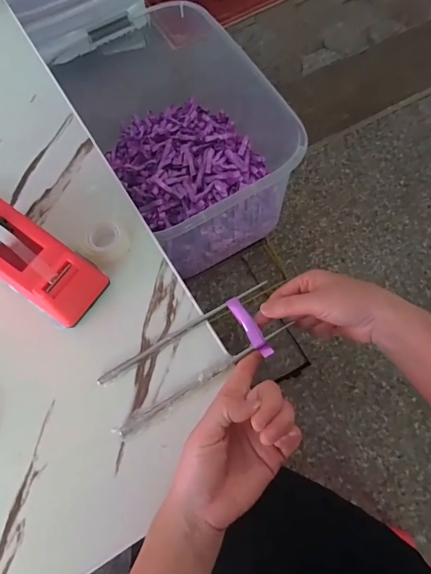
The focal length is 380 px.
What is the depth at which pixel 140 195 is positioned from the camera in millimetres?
765

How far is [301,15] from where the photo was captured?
187.0cm

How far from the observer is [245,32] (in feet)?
5.49

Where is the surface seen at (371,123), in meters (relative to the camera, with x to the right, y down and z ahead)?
(0.579, -0.606, 1.416)

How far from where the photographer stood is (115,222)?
1.325 feet

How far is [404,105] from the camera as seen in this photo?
1472 mm

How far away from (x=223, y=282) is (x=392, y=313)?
35.05 inches

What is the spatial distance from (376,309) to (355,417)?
2.577 ft

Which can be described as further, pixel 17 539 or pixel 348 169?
pixel 348 169

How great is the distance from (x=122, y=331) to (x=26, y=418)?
113mm

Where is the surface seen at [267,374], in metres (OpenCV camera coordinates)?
(0.147, 0.248, 1.075)

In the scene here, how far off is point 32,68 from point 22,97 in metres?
0.05

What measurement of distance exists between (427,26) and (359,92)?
1.186ft

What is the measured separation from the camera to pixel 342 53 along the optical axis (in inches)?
59.05

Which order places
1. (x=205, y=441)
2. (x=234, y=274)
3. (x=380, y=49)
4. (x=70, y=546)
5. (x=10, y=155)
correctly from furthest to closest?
(x=380, y=49) > (x=234, y=274) > (x=10, y=155) > (x=70, y=546) > (x=205, y=441)

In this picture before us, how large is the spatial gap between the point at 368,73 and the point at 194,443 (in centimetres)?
167.2

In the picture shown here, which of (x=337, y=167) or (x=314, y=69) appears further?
(x=314, y=69)

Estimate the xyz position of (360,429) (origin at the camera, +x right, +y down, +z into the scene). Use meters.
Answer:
(0.377, 0.370, 0.990)

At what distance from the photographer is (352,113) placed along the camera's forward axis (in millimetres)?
1551

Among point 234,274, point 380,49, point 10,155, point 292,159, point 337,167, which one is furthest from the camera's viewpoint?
point 380,49

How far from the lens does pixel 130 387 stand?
34.8 centimetres

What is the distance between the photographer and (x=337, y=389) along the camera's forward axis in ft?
3.39

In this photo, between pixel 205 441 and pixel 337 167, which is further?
pixel 337 167
